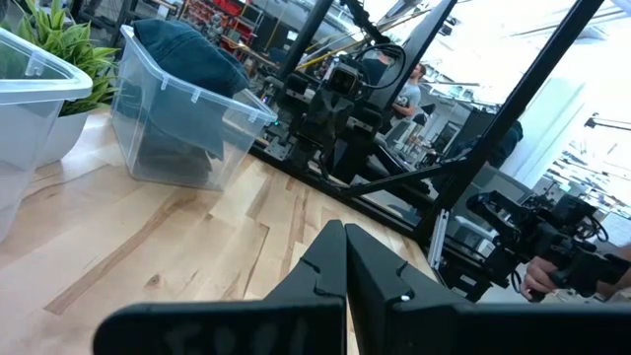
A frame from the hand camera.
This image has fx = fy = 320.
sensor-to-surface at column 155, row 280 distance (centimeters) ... 25
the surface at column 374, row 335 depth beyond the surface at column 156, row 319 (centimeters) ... 4
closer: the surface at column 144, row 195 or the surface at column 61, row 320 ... surface at column 61, row 320
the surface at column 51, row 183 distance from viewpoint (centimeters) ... 28
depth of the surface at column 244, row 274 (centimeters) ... 30
